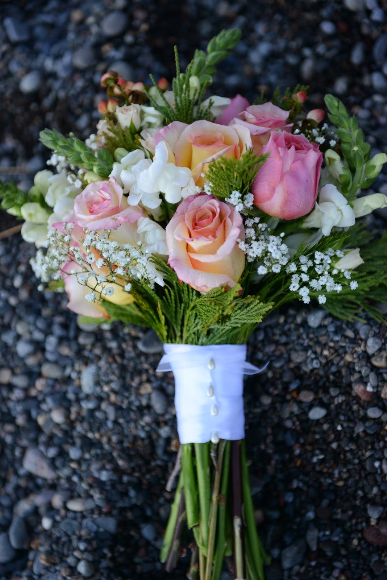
the white freesia near (164, 177)_width	1.4in.
the pink rose near (205, 242) width across	2.2in.
gripper opening for the green foliage near (194, 81)	1.7in.
farther target (the pink rose near (205, 242), the flower stem near (203, 488))	The flower stem.
